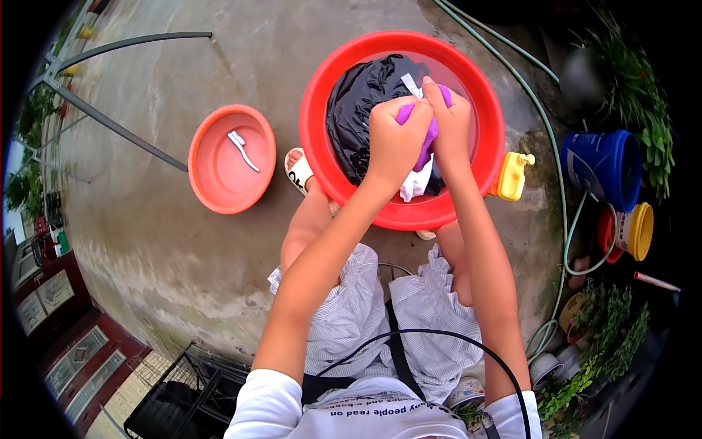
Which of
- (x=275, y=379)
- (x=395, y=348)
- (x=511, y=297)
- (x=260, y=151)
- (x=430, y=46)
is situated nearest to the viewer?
(x=275, y=379)

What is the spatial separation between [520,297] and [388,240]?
737mm

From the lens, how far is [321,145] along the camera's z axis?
2.069 feet

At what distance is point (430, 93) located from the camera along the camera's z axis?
0.647 ft

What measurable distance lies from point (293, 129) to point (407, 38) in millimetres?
497

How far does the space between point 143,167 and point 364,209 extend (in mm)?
1363

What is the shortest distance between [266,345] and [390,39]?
2.502 ft

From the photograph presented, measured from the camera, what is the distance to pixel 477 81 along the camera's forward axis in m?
0.502

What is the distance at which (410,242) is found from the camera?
2.592ft

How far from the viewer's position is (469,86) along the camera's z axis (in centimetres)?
53.4

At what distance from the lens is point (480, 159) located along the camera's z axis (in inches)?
23.12

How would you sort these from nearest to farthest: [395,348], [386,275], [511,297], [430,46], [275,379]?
1. [275,379]
2. [511,297]
3. [395,348]
4. [430,46]
5. [386,275]

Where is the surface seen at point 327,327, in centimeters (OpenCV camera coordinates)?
(-3.2, 18.6, 34.8)

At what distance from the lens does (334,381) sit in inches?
14.87

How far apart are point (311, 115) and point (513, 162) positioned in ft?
2.009

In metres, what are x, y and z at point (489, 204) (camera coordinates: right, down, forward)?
(0.550, -0.048, 0.738)

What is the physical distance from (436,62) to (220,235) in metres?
1.087

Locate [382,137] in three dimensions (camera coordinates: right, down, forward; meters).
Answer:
(0.034, -0.076, 0.204)

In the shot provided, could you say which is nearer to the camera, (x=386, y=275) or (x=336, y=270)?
(x=336, y=270)

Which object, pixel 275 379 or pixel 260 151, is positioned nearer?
pixel 275 379

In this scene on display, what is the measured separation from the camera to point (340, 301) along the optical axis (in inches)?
14.17

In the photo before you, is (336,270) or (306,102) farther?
(306,102)

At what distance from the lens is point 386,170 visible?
0.696 feet
